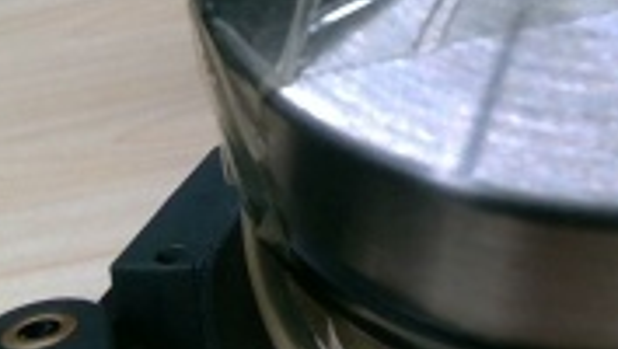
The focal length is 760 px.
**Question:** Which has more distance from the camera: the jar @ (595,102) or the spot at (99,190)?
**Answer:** the spot at (99,190)

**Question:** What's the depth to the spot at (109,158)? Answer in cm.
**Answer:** 23.9 centimeters

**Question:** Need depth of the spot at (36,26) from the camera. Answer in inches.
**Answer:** 11.5 inches

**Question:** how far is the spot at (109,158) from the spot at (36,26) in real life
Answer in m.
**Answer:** 0.083 meters

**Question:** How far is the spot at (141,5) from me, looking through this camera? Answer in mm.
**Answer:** 297 millimeters

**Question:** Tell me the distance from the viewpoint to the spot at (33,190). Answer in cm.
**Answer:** 23.4 centimeters

